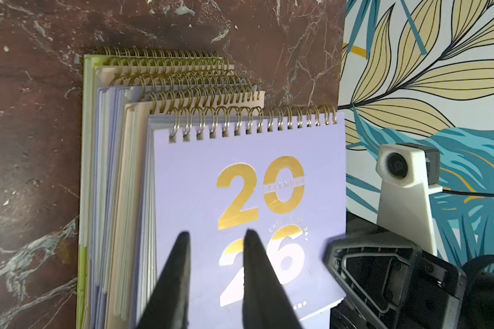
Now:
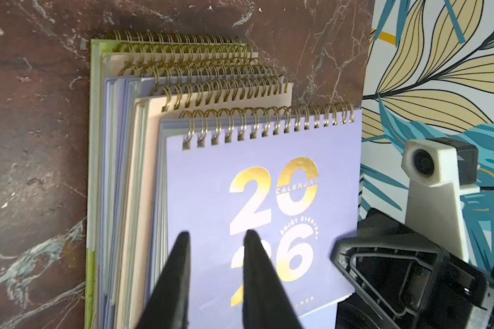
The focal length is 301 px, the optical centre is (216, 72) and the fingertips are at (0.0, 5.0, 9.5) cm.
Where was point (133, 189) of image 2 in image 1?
[123, 187]
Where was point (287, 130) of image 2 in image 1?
[270, 129]
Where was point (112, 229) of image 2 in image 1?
[104, 225]
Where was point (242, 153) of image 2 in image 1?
[227, 149]
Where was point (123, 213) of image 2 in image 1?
[114, 210]
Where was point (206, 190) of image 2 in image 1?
[193, 184]
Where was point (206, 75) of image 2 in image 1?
[186, 84]
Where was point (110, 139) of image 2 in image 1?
[102, 141]
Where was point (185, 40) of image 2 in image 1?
[167, 54]
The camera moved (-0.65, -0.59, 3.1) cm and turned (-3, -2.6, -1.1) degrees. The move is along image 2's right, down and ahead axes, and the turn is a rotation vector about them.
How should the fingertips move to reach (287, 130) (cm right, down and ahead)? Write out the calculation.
Same point in image 1: (270, 129)
Lens distortion: small
Corrected for the turn = (270, 129) rotated by (3, 2.6, 1.1) degrees = (283, 114)
Disparity in y = 114 - 130 = -16 px
Pixels from centre = 114 - 72 = 42 px
Depth = (focal length × move down - pixels from centre × move ahead) / disparity = (301 × (-0.59) - 42 × 3.1) / (-16) = (-177.59 - 130.2) / (-16) = -307.79 / (-16) = 19.2 cm
Right of the camera ≈ 4.5 cm
Down from the camera ≈ 3.4 cm
From the fingertips = (right, down, depth) - fingertips = (4.5, 3.4, 19.2) - (0.0, 5.0, 9.5) = (4.5, -1.6, 9.7) cm
If I closed now, would that point be between the fingertips? no
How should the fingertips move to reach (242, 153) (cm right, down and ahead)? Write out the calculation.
Same point in image 1: (227, 149)
Lens distortion: small, but non-square pixels can throw off triangulation
Depth by eye ≈ 17.8 cm
Right of the camera ≈ 1.5 cm
Down from the camera ≈ 4.5 cm
From the fingertips = (right, down, depth) - fingertips = (1.5, 4.5, 17.8) - (0.0, 5.0, 9.5) = (1.5, -0.5, 8.3) cm
If I closed now, would that point be between the fingertips? no
